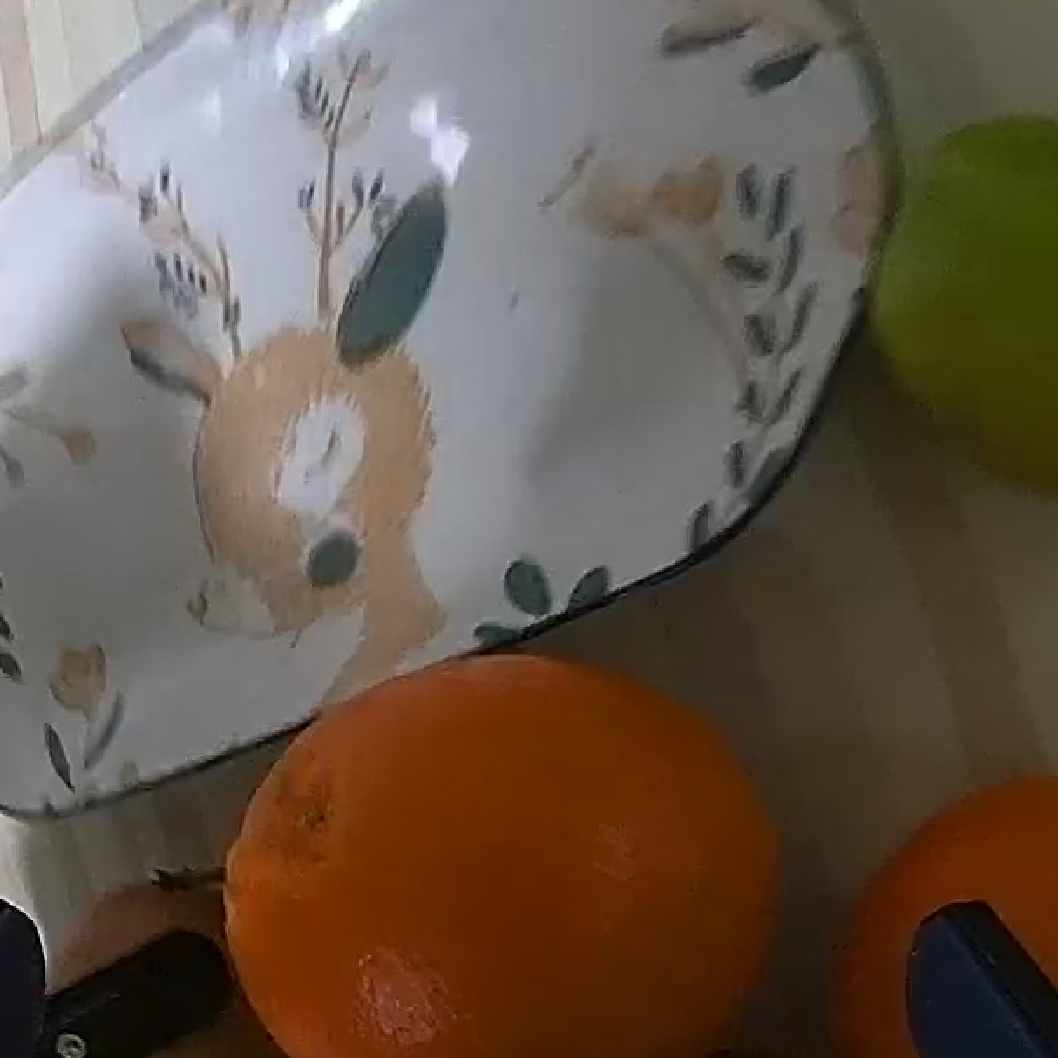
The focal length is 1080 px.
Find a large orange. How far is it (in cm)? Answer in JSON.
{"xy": [502, 881], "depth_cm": 13.3}
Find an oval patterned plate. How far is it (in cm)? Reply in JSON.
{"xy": [436, 290], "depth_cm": 20.5}
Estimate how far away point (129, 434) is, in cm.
24.6
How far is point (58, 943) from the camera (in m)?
0.275
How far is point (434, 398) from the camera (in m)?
0.206
